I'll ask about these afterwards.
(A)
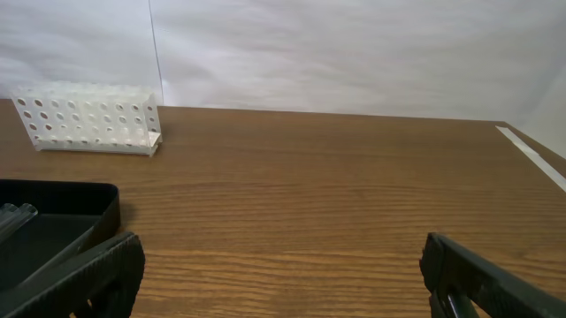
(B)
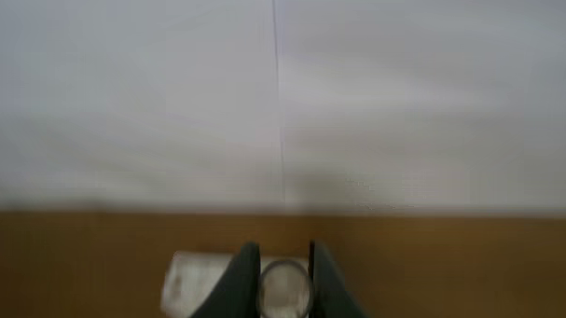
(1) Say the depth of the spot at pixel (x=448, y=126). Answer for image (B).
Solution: About 15.4 inches.
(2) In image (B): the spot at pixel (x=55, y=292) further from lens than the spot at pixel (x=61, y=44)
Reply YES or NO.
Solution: YES.
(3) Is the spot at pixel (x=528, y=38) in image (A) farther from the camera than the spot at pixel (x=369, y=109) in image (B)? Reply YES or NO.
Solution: YES.
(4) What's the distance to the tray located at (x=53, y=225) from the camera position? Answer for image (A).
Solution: About 12.3 inches.
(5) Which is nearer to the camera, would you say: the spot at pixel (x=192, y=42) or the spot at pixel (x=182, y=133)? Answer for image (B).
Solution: The spot at pixel (x=192, y=42).
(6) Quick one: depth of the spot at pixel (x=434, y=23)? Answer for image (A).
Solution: About 21.3 inches.
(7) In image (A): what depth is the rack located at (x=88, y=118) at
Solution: About 16.4 inches.
